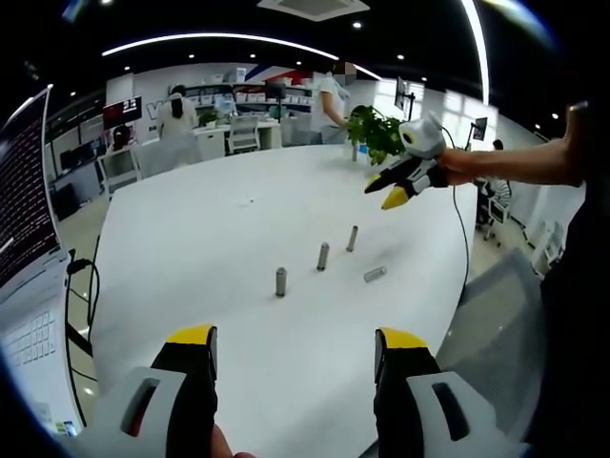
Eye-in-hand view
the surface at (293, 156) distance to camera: 41 inches
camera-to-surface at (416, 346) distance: 3 inches
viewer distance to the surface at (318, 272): 14 inches
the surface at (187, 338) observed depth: 3 inches
